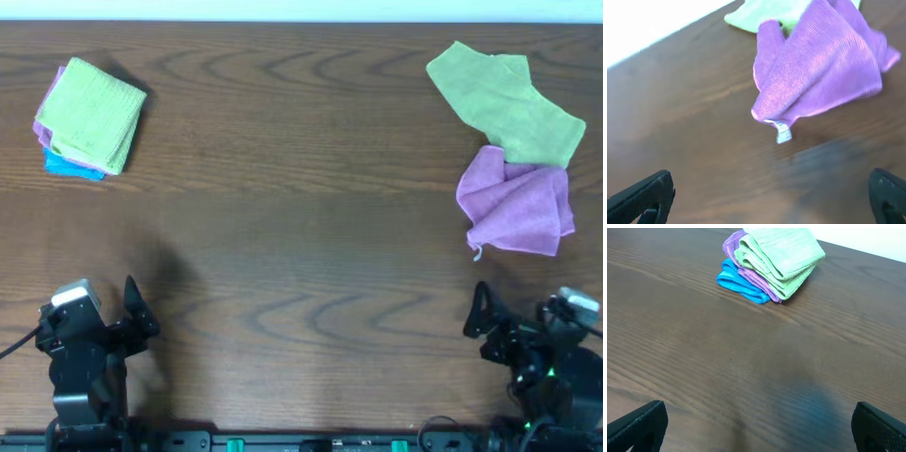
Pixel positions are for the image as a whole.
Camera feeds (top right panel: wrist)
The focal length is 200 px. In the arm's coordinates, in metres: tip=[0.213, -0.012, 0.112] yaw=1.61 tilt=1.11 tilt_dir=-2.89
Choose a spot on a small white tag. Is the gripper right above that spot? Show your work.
Small white tag: at (783, 133)
Going straight down, the gripper lands at: (819, 223)
Offset right in the picture ≈ -0.024 m
Offset up in the picture ≈ 0.091 m
Picture right, in the arm's axes = (cos(yaw), sin(yaw)) = (cos(1.61), sin(1.61)) = (-0.039, 0.999)
Picture up, in the arm's axes = (-sin(yaw), cos(yaw)) = (-0.999, -0.039)
Move = offset right * picture right + offset up * picture up = -0.024 * (-0.039, 0.999) + 0.091 * (-0.999, -0.039) = (-0.090, -0.028) m
Goal = tip + move = (0.213, -0.012) + (-0.090, -0.028) = (0.123, -0.040) m
Length of the move = sqrt((-0.090)^2 + (-0.028)^2) = 0.094 m
Lined up (within 0.02 m)? 0.094 >= 0.02, so no
